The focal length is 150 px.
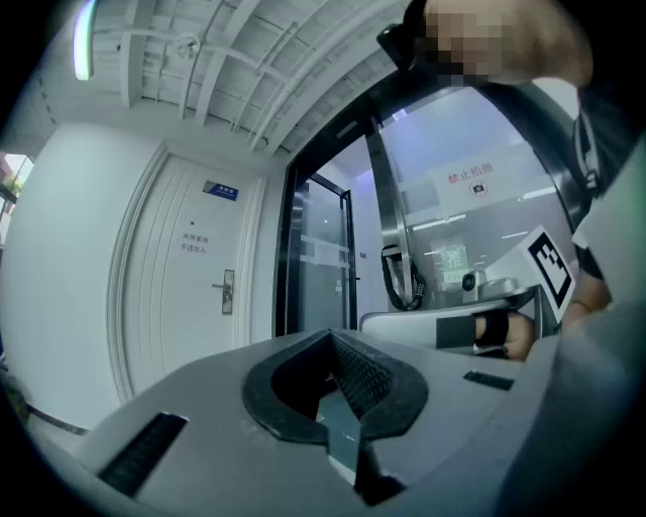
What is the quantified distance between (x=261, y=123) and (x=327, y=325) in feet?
6.993

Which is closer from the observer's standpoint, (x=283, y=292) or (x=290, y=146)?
(x=283, y=292)

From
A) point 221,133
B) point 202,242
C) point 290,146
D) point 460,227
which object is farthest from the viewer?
point 290,146

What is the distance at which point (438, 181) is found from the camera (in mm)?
609

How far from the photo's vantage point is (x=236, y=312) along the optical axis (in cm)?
98.7

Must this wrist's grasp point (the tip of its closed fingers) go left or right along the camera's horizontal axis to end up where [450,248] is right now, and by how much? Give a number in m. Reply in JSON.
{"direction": "right", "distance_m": 0.553}

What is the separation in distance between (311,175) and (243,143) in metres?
0.798

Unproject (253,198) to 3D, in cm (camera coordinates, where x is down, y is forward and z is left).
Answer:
(-52.6, 124.5, 63.5)

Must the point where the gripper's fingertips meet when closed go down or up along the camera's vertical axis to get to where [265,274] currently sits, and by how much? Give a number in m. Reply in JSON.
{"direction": "down", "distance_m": 0.088}

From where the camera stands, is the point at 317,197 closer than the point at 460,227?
No

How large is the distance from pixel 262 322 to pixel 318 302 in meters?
0.497

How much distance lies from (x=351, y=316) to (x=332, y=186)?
5.096 ft

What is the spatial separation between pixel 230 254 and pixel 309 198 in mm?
927

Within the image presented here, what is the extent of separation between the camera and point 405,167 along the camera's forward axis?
2.380 feet

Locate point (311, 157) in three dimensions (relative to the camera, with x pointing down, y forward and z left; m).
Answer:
(-1.064, 1.447, 0.142)

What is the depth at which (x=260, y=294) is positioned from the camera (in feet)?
3.714

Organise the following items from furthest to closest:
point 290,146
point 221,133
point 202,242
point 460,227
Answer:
point 290,146 > point 221,133 > point 202,242 > point 460,227

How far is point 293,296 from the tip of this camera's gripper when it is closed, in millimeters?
1090

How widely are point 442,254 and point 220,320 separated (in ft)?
4.556

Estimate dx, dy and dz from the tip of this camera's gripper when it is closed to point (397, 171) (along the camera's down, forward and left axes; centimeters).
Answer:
(-54.5, 64.6, -40.6)

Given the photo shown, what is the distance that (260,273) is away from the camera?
46.01 inches

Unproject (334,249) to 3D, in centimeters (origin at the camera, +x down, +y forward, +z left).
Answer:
(-7.5, 160.4, -10.5)

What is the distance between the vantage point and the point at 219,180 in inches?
41.72

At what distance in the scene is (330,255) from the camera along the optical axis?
1544mm

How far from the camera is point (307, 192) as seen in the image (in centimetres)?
149.3

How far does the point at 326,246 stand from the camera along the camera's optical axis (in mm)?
1525

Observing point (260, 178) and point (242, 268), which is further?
point (260, 178)
